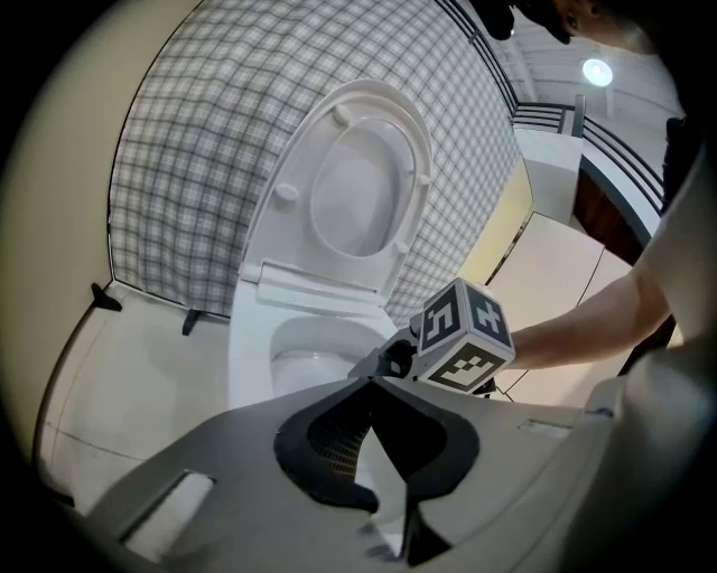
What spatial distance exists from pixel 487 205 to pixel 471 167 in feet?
1.15

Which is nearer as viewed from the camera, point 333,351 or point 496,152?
point 333,351

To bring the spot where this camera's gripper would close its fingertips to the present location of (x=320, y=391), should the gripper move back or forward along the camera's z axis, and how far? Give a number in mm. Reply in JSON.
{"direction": "back", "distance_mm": 28}

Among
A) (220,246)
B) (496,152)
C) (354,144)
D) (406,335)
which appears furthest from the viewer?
(496,152)

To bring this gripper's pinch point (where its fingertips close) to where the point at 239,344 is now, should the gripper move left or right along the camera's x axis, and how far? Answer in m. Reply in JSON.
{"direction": "left", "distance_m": 0.166}

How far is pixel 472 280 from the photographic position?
4.377 ft

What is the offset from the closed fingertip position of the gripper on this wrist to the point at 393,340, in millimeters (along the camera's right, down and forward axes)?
(40, 26, 133)

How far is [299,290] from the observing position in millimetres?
331

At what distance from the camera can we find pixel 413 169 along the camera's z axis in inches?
14.09

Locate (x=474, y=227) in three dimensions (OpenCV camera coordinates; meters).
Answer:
(0.758, -0.402, 0.979)

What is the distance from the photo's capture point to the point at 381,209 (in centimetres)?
42.5

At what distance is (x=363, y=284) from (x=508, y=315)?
172.5cm

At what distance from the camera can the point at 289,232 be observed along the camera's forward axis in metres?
0.30

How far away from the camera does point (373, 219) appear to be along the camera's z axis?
16.81 inches

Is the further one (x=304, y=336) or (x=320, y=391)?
(x=304, y=336)

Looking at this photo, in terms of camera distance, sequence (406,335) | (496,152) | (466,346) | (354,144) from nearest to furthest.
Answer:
(466,346)
(406,335)
(354,144)
(496,152)

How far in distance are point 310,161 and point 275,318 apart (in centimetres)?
28.2

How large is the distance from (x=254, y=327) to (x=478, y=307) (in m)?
0.28

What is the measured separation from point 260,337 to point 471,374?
0.26 metres

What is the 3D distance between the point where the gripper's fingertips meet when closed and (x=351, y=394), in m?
0.03

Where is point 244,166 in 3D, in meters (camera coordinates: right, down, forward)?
(-0.354, -0.370, 0.388)

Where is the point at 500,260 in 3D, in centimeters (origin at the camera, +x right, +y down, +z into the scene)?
(137.7, -27.1, 139.5)

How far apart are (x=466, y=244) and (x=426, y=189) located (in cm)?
85.1

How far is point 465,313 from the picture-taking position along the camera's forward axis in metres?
0.12

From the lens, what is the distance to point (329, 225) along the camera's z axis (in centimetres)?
37.9

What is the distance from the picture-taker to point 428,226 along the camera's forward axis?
31.92 inches

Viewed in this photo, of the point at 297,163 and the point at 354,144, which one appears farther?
the point at 354,144
